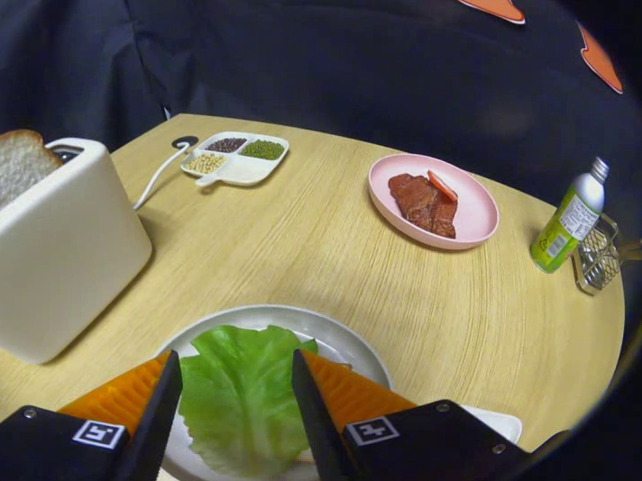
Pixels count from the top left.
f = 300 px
range to the surface at (240, 320): 24 centimetres
range to the surface at (131, 222): 24 centimetres
direct distance the surface at (240, 320)–the surface at (131, 222): 15 centimetres
distance from camera to the surface at (287, 113): 69 centimetres
farther from lens, the surface at (460, 343) or the surface at (418, 88): the surface at (418, 88)
